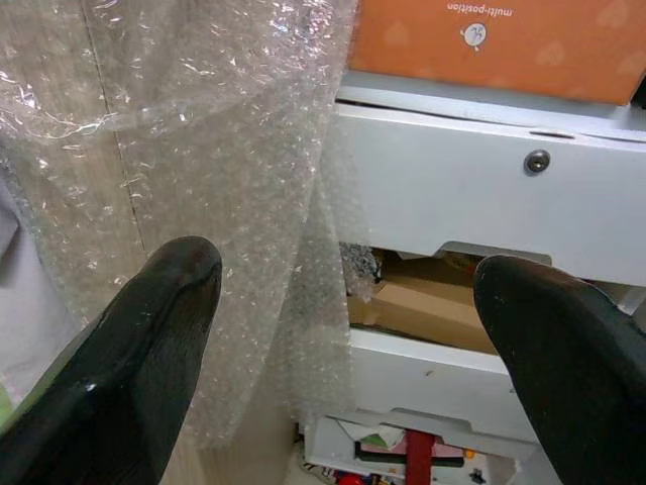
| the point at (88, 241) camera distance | 14.6 centimetres |
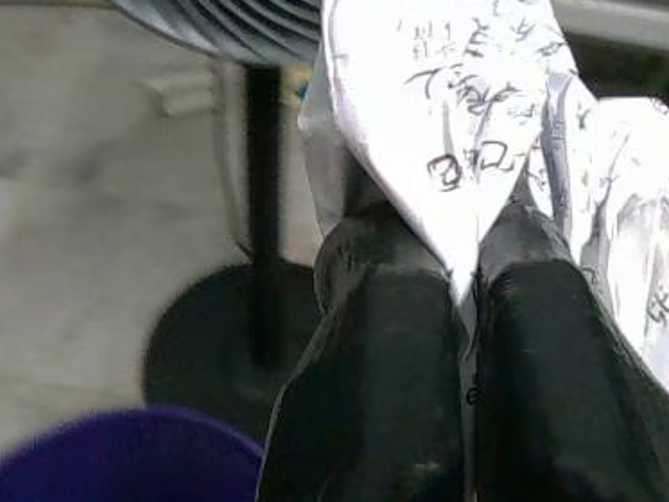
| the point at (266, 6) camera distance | 38.6 centimetres |
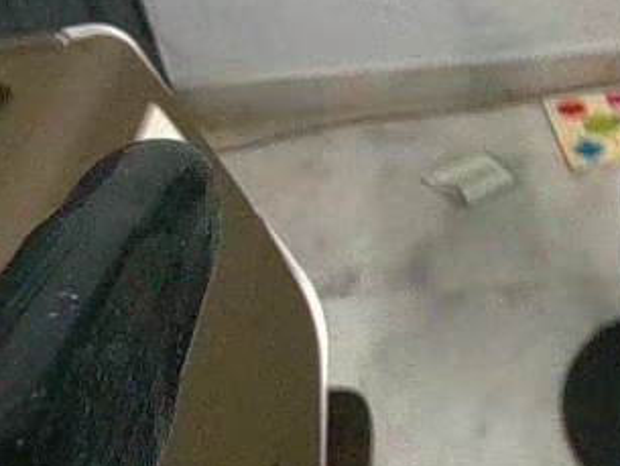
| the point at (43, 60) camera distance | 33.9 centimetres |
